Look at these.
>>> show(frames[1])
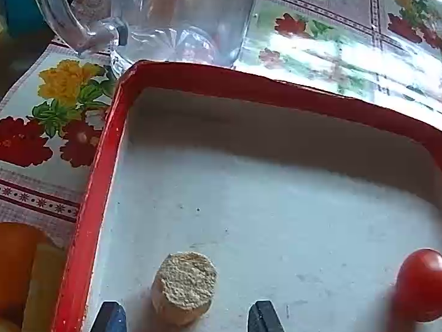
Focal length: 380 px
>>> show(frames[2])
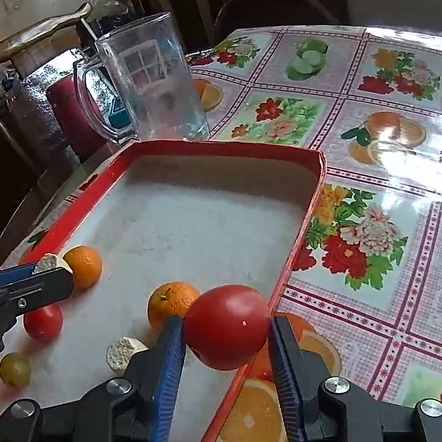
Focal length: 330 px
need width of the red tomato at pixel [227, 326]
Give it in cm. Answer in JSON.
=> {"estimate_cm": 3.3}
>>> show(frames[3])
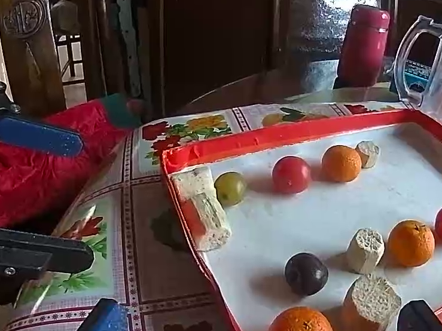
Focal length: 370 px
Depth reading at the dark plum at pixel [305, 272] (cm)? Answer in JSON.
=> {"estimate_cm": 21.9}
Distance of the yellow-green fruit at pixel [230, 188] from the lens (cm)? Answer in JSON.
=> {"estimate_cm": 27.1}
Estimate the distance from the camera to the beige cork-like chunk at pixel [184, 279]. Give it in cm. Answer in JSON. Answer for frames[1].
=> {"estimate_cm": 13.3}
